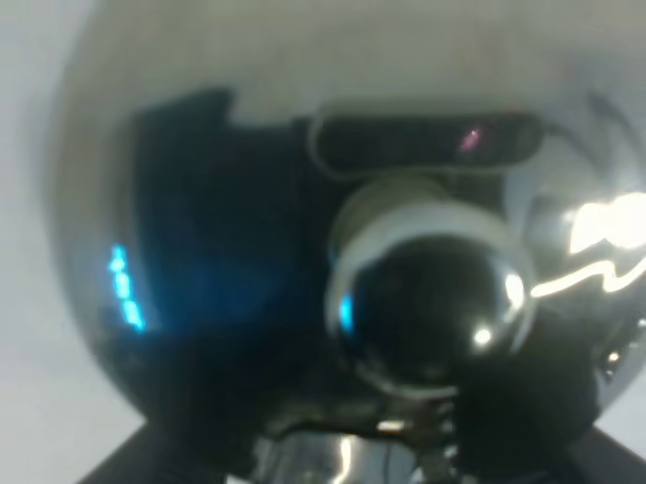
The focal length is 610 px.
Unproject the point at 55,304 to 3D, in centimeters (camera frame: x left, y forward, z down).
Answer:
(7.1, 16.3, 1.6)

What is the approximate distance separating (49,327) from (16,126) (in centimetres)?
5.2

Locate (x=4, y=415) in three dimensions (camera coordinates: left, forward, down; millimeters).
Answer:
(87, 169, 47)

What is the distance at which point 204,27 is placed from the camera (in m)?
0.16

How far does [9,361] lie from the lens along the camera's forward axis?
0.543ft

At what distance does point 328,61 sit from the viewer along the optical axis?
164 mm

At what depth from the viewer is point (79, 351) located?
16.6 cm

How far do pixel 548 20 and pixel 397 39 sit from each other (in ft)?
0.14

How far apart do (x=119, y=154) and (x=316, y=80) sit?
0.06 metres

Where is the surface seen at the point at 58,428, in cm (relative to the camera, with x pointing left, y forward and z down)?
(7.3, 17.1, 5.1)

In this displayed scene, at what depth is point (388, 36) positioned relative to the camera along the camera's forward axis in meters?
0.17

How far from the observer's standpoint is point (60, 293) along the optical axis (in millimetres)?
163

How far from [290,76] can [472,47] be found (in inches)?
2.03

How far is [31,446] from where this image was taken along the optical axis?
0.563ft

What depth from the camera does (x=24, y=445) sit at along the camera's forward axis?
0.563 feet

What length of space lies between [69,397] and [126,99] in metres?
0.08

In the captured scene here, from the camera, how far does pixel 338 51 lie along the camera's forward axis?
0.16 meters
